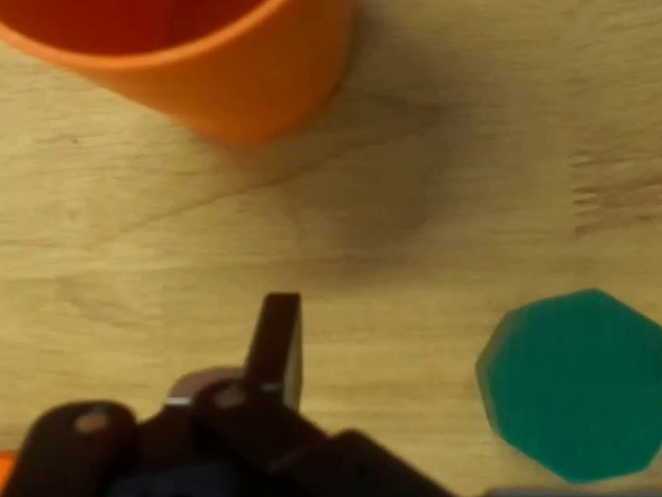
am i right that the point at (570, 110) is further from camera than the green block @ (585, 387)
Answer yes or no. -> yes
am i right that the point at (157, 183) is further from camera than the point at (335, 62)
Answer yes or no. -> yes
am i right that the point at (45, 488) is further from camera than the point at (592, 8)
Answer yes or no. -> no
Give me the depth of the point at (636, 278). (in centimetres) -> 19.1 cm
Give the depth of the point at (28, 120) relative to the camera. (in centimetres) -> 21.9 cm
